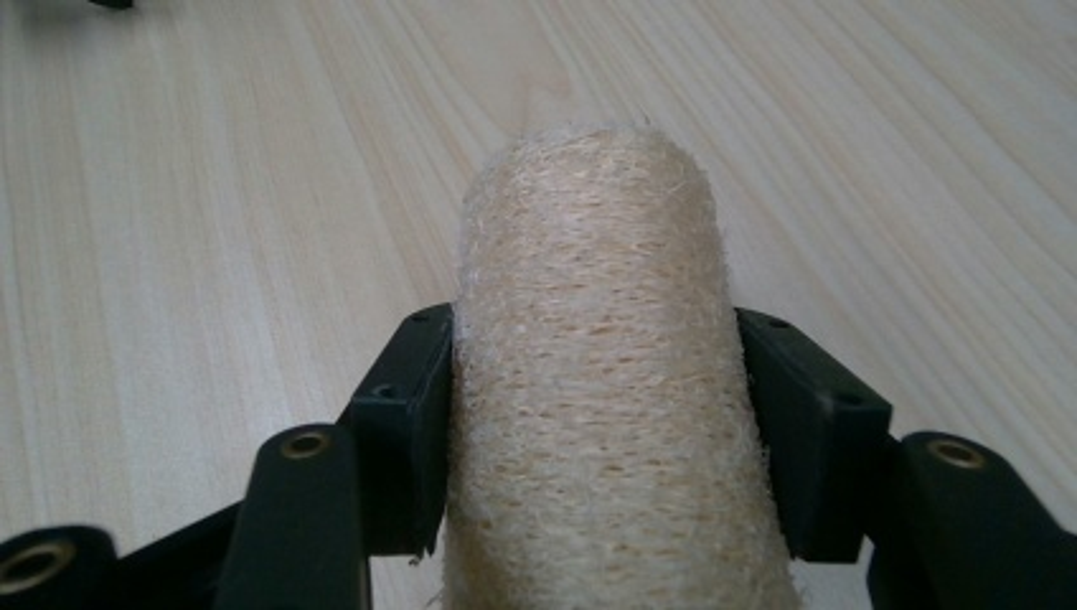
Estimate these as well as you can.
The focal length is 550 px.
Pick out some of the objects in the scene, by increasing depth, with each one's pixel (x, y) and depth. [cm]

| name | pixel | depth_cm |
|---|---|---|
| black plastic object | [295, 542] | 5.7 |
| black plastic object | [958, 527] | 6.0 |
| black plastic object | [821, 428] | 7.3 |
| black plastic object | [397, 415] | 7.4 |

